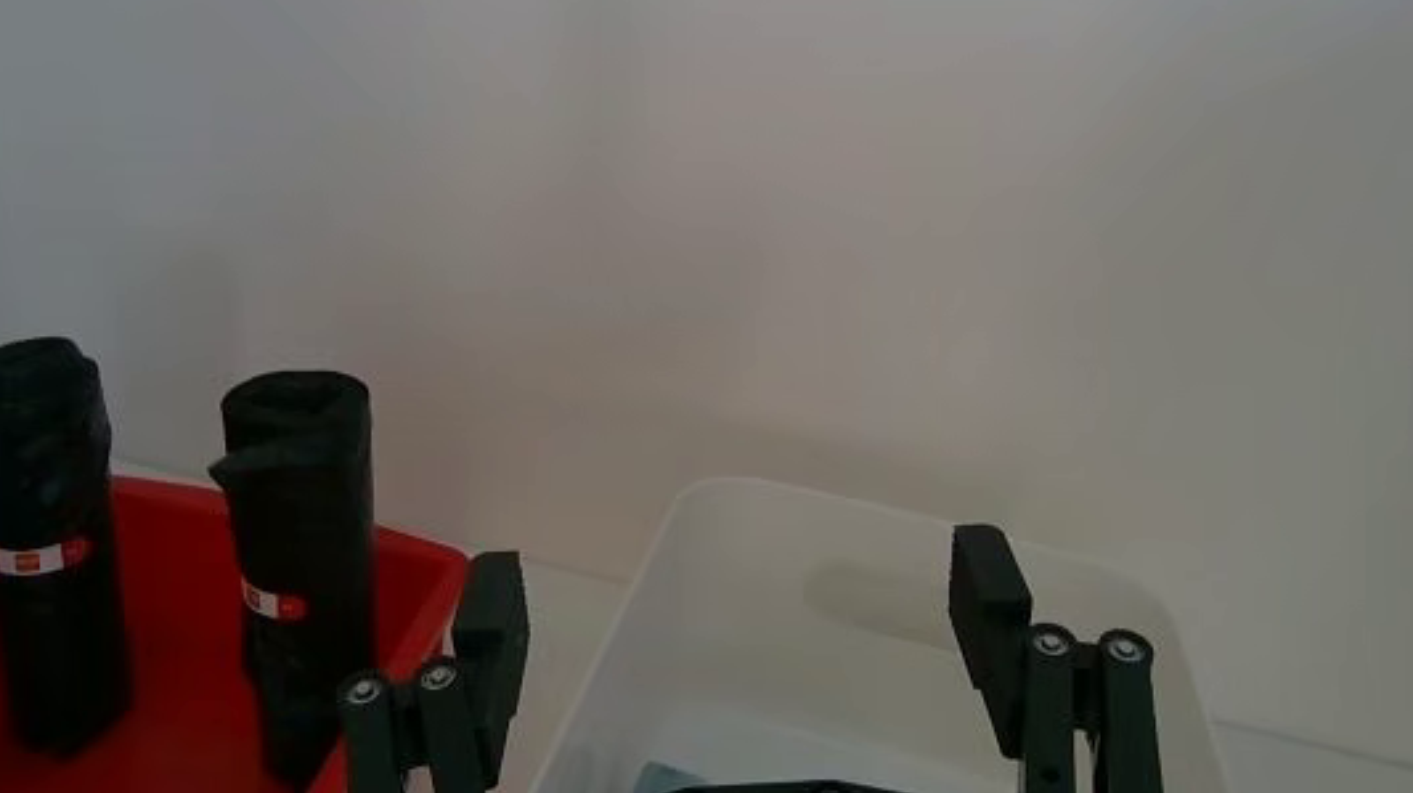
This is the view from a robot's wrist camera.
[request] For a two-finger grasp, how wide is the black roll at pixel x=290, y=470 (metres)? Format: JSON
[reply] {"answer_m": 0.043}
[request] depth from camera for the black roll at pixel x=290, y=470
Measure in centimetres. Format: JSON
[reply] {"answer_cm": 33.9}
